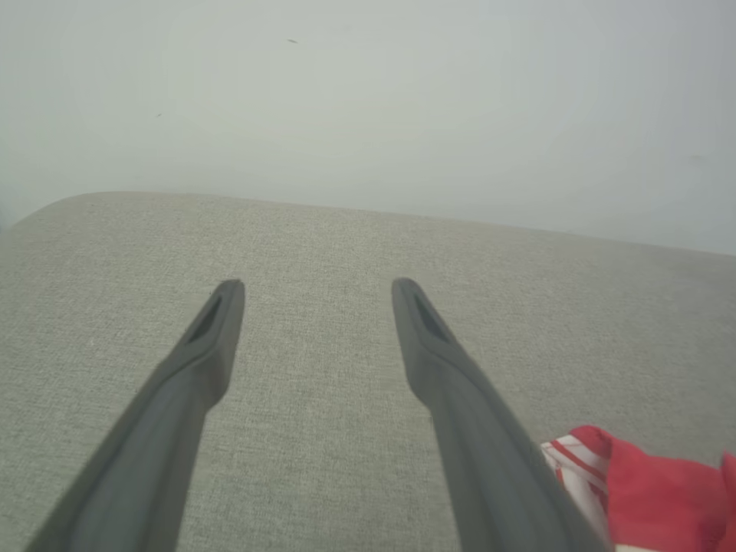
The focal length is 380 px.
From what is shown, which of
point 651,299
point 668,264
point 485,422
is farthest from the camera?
point 668,264

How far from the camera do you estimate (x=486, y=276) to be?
36.1 centimetres

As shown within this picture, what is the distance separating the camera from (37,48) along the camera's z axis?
504 mm

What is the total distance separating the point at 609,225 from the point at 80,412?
0.78 meters

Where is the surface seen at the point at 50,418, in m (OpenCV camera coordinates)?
(-0.181, 0.082, 0.197)

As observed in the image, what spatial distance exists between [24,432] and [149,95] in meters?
0.54

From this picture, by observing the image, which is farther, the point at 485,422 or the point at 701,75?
the point at 701,75

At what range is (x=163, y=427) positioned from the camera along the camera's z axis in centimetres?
5.9

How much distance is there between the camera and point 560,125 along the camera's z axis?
58.3 cm

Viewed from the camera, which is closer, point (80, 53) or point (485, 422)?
point (485, 422)

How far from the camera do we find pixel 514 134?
0.59 metres

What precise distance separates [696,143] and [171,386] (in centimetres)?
79.0

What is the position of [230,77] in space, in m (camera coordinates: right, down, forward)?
(-0.205, -0.299, 0.535)

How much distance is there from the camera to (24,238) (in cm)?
34.0

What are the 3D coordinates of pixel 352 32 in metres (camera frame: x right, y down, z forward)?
(-0.021, -0.336, 0.504)

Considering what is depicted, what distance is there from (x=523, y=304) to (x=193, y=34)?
21.85 inches

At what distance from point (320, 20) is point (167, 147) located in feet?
1.06

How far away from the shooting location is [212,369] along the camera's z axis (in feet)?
0.24

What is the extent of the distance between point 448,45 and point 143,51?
442mm

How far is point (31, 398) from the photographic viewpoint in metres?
0.20

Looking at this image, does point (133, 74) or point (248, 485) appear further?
point (133, 74)

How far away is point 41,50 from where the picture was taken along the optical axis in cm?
50.6

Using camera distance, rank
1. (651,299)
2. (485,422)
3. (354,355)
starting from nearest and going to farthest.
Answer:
(485,422) < (354,355) < (651,299)
